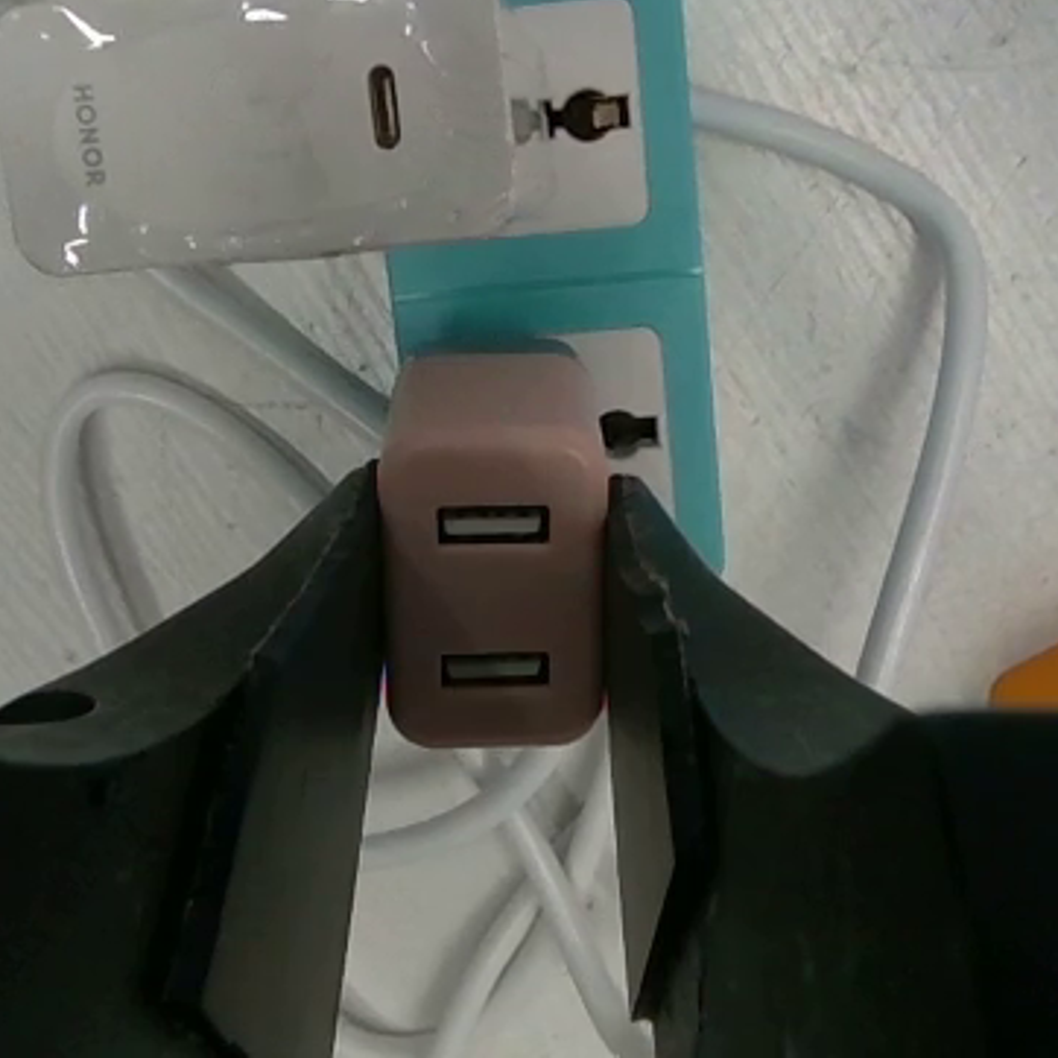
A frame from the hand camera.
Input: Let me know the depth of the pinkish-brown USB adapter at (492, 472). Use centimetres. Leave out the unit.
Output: 12.5
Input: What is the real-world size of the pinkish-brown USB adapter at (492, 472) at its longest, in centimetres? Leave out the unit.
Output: 4.8
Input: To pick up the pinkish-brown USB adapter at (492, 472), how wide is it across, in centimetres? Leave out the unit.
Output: 2.1
